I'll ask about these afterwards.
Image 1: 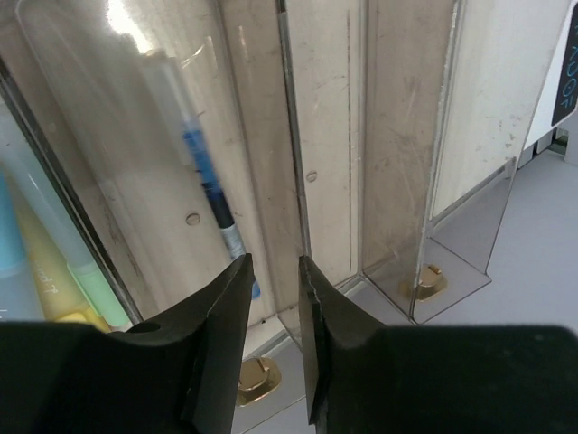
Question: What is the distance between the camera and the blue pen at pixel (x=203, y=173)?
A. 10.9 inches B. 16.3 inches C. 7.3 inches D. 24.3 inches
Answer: C. 7.3 inches

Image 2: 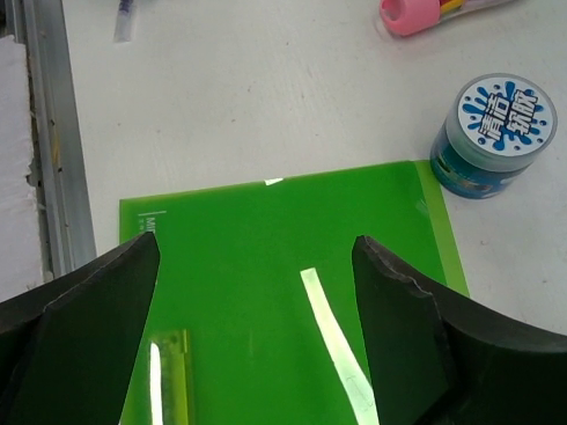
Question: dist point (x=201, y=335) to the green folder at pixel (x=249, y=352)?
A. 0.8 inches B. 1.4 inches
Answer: B. 1.4 inches

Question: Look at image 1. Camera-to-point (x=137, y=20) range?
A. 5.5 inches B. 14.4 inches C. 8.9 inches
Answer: A. 5.5 inches

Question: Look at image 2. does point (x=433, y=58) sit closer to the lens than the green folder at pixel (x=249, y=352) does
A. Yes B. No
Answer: B. No

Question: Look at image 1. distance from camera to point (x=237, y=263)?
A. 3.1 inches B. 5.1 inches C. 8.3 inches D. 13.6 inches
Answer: B. 5.1 inches

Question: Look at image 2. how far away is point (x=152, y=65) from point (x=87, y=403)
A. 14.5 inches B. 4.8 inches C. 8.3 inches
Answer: A. 14.5 inches

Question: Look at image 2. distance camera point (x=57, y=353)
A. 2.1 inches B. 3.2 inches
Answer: B. 3.2 inches

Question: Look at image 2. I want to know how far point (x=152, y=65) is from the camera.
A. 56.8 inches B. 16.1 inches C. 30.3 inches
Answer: B. 16.1 inches

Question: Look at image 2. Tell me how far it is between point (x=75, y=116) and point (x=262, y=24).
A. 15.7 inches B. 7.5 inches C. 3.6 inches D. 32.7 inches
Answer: B. 7.5 inches

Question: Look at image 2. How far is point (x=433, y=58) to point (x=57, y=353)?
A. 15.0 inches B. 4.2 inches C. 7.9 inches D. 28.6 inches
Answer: A. 15.0 inches

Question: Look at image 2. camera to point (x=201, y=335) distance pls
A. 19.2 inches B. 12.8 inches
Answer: B. 12.8 inches

